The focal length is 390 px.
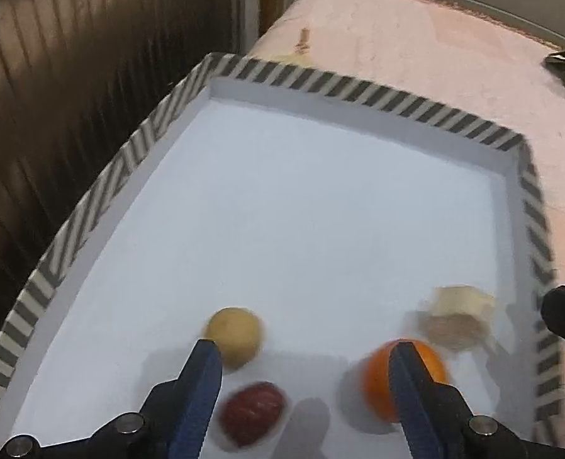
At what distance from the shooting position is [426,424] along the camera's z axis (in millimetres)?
77

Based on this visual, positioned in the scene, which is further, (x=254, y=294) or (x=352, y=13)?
(x=352, y=13)

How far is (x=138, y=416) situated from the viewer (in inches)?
3.00

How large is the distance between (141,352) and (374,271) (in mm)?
118

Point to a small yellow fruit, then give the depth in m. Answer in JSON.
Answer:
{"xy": [236, 330], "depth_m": 0.146}

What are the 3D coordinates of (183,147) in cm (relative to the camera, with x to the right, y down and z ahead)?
(-6.3, -5.3, 23.8)

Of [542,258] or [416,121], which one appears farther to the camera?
[416,121]

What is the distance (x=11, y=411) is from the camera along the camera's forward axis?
126 mm

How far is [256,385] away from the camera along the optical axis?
5.53 inches

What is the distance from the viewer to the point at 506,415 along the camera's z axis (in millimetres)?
143

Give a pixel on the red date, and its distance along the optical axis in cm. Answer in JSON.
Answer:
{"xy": [253, 412], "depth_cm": 13.0}

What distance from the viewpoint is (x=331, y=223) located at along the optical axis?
0.678 ft

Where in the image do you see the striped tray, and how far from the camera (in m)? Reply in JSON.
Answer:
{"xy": [372, 97], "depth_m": 0.239}

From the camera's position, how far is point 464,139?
0.235 meters

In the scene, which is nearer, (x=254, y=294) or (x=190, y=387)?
(x=190, y=387)

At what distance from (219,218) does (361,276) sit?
0.080 metres

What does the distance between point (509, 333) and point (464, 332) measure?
43mm

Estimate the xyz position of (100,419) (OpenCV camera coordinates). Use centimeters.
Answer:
(-7.9, 7.9, 13.8)

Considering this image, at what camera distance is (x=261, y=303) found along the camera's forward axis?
0.579 ft

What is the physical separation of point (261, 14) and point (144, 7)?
36.0 cm
